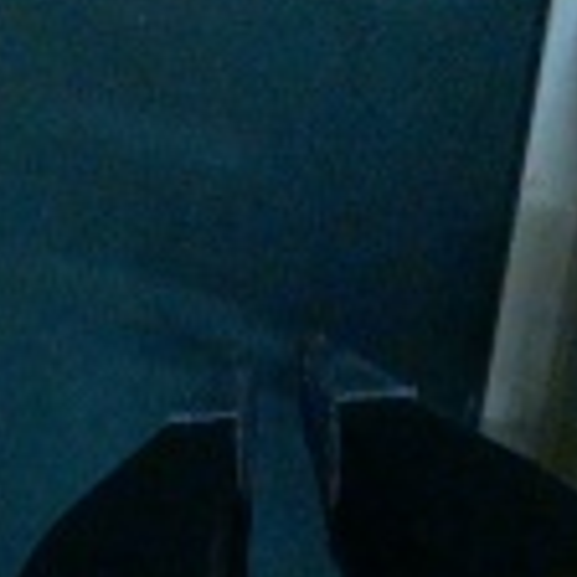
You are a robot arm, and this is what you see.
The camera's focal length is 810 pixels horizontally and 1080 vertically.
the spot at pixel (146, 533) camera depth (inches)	3
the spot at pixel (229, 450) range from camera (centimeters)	11
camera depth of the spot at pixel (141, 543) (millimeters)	84
